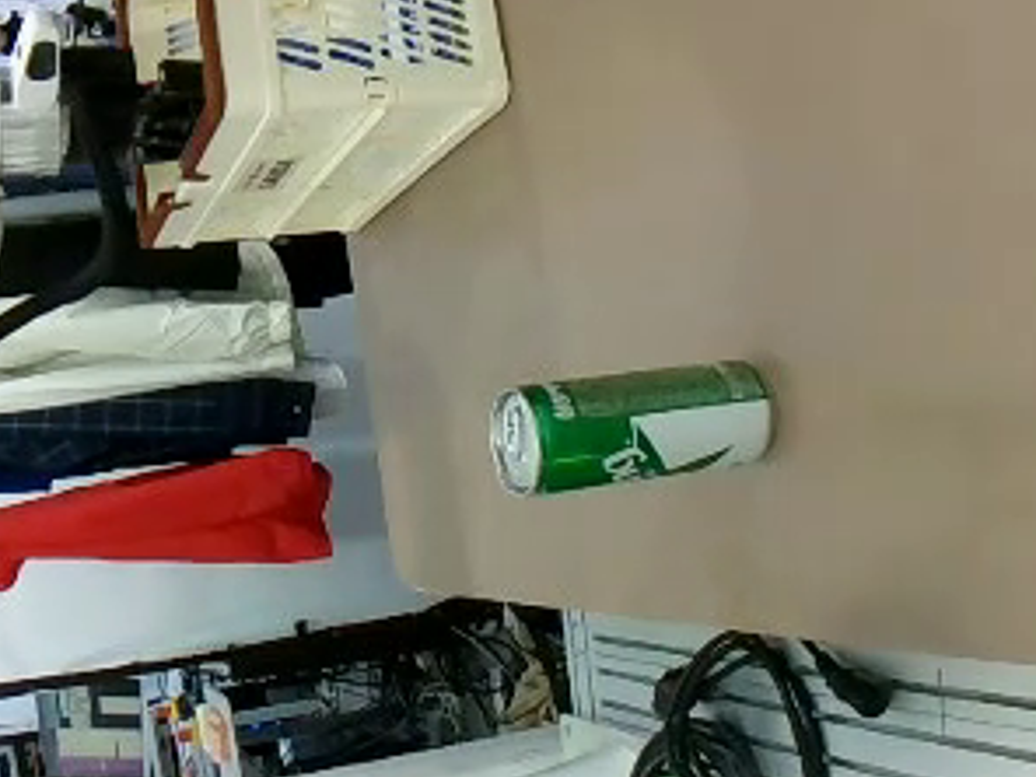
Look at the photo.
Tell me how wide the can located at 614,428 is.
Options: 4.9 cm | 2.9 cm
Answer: 4.9 cm
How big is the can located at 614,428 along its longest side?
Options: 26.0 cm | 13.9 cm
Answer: 13.9 cm
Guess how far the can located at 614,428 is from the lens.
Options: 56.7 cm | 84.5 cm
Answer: 56.7 cm
